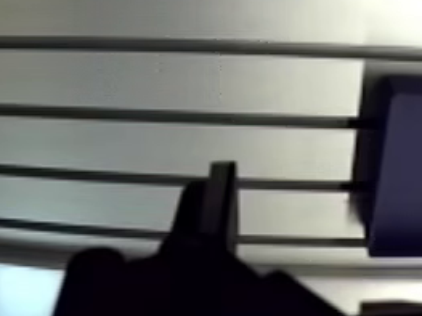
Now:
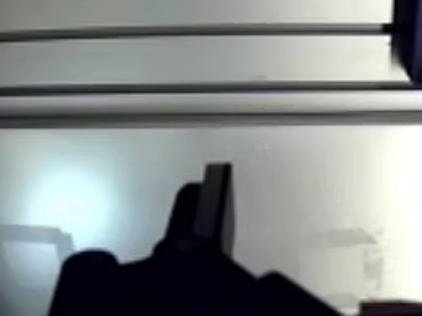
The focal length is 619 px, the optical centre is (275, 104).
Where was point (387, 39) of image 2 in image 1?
[344, 196]
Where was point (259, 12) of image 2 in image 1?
[196, 164]
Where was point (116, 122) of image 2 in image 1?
[45, 260]
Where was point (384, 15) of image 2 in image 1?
[342, 172]
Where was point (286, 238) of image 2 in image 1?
out of view
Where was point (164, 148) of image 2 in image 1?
hidden
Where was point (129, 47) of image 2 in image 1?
[53, 188]
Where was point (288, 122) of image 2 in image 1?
hidden
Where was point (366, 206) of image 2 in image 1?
out of view
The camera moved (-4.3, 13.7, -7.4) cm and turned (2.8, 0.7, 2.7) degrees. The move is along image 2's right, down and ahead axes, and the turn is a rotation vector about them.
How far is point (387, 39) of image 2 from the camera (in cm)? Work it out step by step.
Match in image 1: (344, 196)
Lens distortion: small
With the camera's turn undone = (344, 196) rotated by (-2.8, -0.7, -2.7) degrees = (342, 224)
Shift in y = 224 - 39 = 185 px
Pixels from centre = 224 - 104 = 120 px
Depth = (focal length * move down - pixels from centre * move ahead) / shift = (619 * 13.7 - 120 * (-7.4)) / 185 = (8480.3 - (-888)) / 185 = 9368.3 / 185 = 50.6 cm
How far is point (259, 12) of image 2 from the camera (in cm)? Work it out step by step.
Match in image 1: (196, 164)
Lens distortion: small
With the camera's turn undone = (196, 164) rotated by (-2.8, -0.7, -2.7) degrees = (191, 199)
Shift in y = 199 - 12 = 187 px
Pixels from centre = 199 - 104 = 95 px
Depth = (focal length * move down - pixels from centre * move ahead) / shift = (619 * 13.7 - 95 * (-7.4)) / 187 = (8480.3 - (-703)) / 187 = 9183.3 / 187 = 49.1 cm
